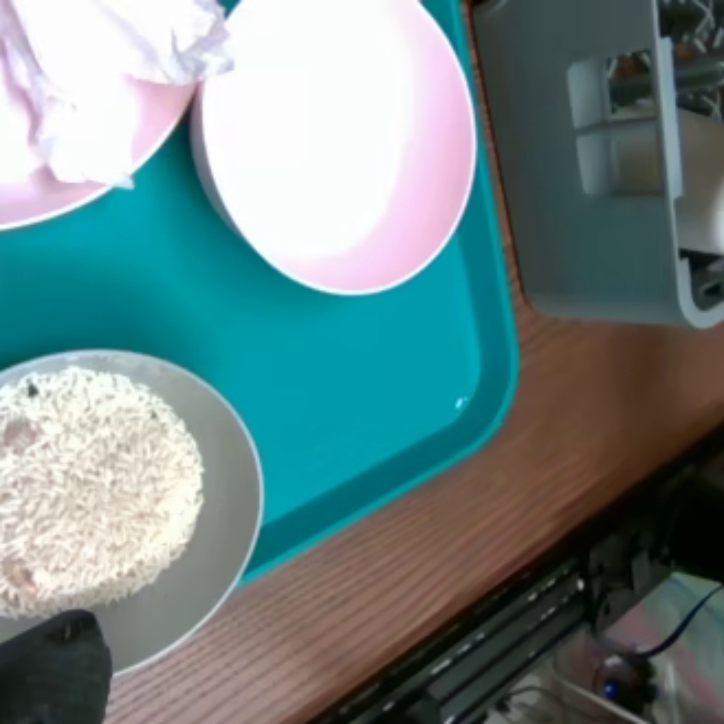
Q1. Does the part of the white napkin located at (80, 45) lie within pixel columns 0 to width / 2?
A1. yes

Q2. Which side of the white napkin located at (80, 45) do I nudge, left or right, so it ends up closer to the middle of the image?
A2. left

